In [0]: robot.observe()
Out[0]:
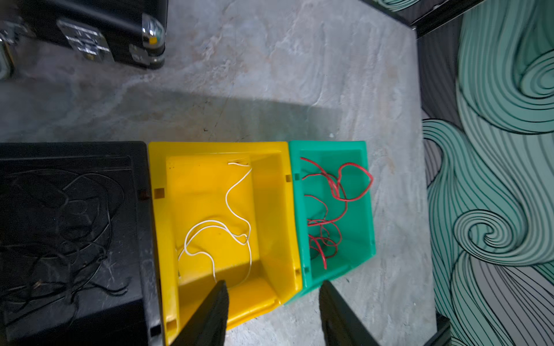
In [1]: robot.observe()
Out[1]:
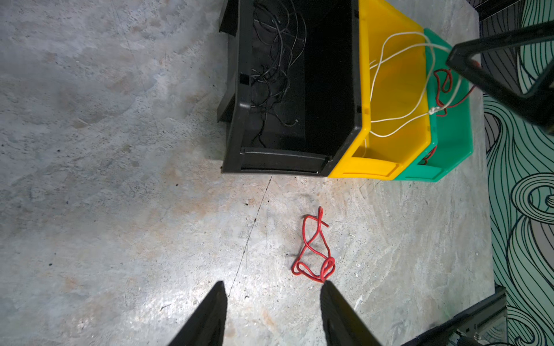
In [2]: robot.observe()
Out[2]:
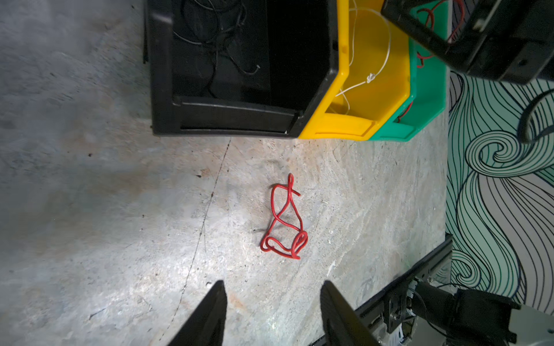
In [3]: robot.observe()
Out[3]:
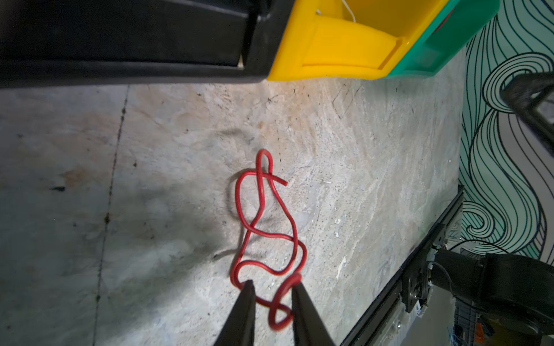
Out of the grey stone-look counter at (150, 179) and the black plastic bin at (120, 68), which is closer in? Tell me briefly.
The black plastic bin is the nearer one.

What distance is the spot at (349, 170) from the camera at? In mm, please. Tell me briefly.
The depth is 194 mm.

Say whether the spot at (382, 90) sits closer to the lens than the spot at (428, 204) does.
Yes

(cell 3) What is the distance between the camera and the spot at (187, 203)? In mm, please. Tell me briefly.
Looks like 104 mm.

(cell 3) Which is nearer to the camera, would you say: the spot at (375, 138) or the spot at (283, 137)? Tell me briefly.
It's the spot at (283, 137).

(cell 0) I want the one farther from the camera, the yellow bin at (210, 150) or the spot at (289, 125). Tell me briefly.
The farther one is the spot at (289, 125).

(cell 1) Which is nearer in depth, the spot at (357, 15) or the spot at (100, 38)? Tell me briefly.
The spot at (100, 38), by the look of it.

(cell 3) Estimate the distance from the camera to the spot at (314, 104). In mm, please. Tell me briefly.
Looks like 155 mm.

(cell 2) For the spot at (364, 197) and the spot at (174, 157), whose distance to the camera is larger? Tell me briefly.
The spot at (364, 197) is further away.

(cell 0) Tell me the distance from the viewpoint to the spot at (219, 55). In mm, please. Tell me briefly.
About 243 mm from the camera.

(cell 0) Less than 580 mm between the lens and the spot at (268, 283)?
Yes

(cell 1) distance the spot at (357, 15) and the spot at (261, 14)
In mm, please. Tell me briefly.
approx 100 mm

